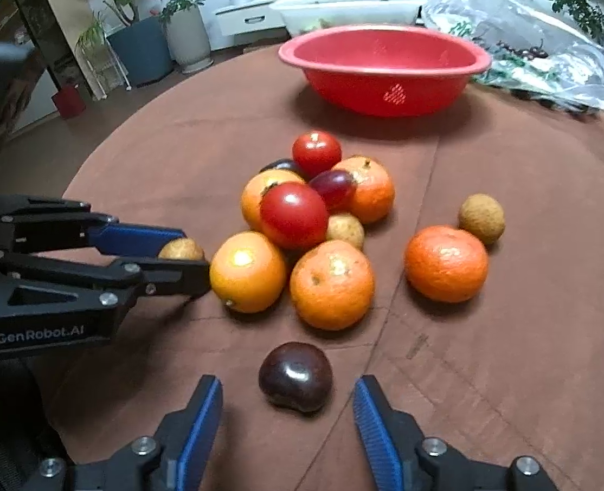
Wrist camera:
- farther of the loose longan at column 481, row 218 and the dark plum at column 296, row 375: loose longan
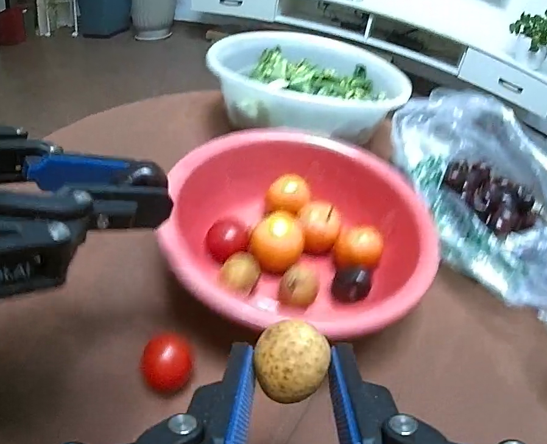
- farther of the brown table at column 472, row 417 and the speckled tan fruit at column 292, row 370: brown table
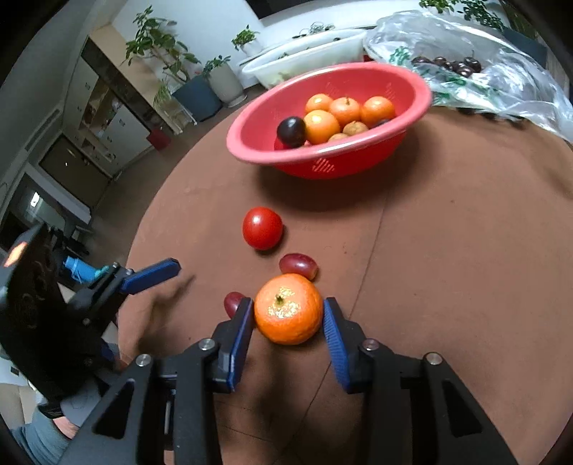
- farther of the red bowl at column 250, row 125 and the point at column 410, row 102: red bowl at column 250, row 125
